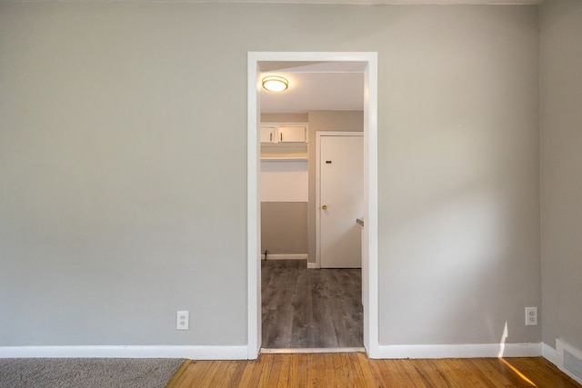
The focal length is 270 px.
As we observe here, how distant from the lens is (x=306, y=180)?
15.6 ft

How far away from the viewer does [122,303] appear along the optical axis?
1871 mm

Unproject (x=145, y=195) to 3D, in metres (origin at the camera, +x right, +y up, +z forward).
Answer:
(-1.00, -0.01, 1.87)

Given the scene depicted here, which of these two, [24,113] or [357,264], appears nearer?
[24,113]

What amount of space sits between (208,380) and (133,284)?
809 mm

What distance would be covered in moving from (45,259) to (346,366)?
2.18 metres

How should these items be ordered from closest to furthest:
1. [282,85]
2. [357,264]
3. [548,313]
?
[548,313] → [282,85] → [357,264]

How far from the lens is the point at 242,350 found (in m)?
1.87

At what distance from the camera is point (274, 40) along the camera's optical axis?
1870mm

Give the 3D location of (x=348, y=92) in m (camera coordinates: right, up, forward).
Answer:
(0.73, 1.28, 3.40)

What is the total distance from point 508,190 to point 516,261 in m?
0.49

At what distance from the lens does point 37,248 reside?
1.87 meters

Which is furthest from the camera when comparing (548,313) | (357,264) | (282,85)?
(357,264)

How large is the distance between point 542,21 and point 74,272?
3.64 metres

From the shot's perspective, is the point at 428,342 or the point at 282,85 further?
the point at 282,85

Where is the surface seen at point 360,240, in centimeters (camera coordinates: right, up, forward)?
(107, -72, 418)

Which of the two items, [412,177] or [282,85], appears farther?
[282,85]

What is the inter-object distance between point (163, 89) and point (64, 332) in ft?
5.95

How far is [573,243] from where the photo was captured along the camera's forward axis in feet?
5.49

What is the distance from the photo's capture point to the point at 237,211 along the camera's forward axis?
1878 millimetres

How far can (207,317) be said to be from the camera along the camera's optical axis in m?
1.87

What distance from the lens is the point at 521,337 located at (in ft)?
6.14

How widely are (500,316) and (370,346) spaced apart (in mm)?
923
